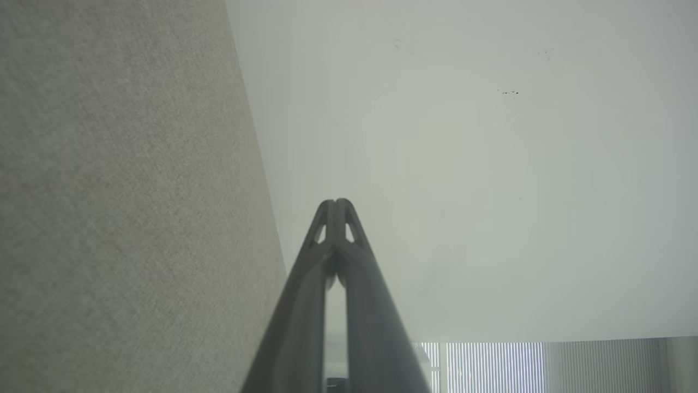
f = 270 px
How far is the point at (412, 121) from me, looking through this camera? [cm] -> 60.1 centimeters or so.
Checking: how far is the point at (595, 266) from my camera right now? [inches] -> 30.1 inches, roughly.
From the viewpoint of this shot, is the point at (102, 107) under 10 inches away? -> Yes
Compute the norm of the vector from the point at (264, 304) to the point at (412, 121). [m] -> Around 0.471 meters, point to point.
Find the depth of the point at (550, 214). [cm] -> The depth is 68.7 centimeters.
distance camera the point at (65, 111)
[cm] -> It's 12.3 centimeters away.
